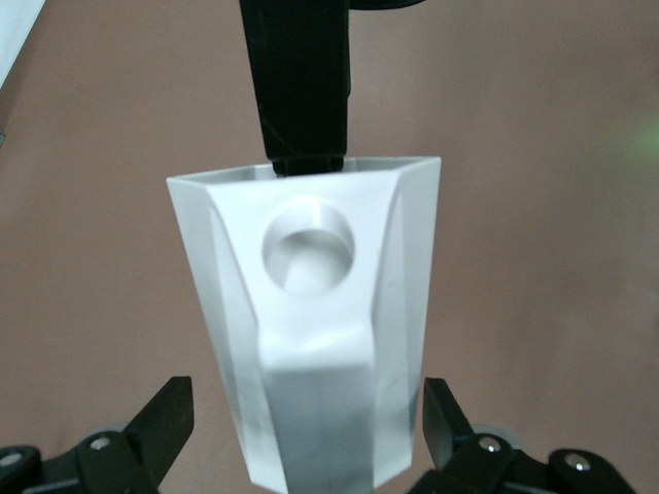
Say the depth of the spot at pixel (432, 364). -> ~563 mm
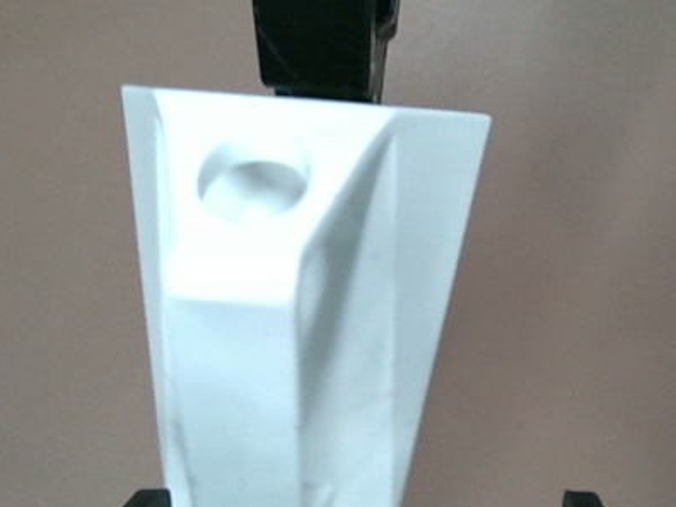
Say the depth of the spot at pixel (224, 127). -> ~182 mm
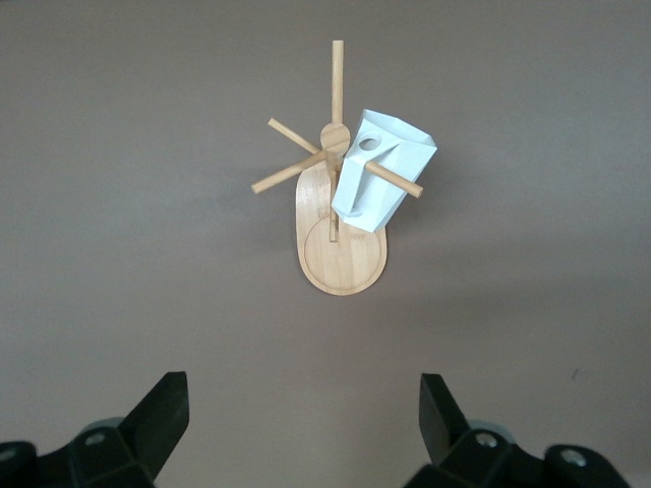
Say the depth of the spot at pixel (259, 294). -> ~633 mm
